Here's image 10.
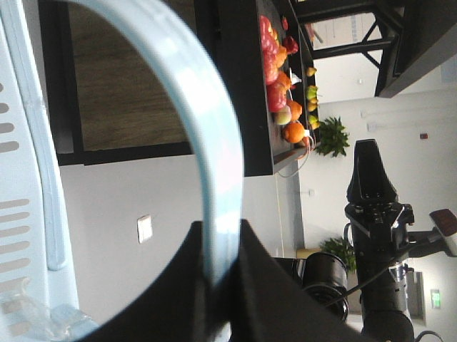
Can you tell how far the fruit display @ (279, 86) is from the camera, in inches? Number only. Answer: 43.4
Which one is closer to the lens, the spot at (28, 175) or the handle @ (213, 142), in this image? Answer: handle @ (213, 142)
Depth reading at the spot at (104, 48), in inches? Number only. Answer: 43.3
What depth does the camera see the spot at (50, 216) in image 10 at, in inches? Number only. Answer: 10.2
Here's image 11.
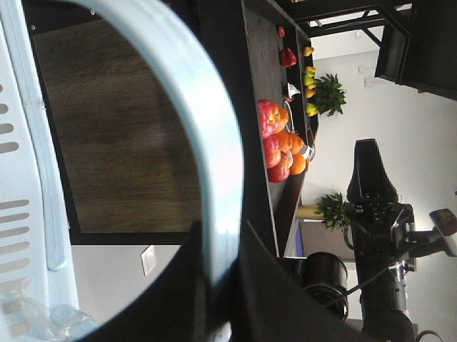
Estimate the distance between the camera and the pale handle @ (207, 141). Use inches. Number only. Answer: 2.4
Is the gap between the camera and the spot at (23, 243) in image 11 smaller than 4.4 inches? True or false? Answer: false
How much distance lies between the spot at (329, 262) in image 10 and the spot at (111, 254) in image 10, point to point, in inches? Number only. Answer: 46.4
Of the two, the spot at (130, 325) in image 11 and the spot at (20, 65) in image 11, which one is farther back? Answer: spot at (20, 65) in image 11
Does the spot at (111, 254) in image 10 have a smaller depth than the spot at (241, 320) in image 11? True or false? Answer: false
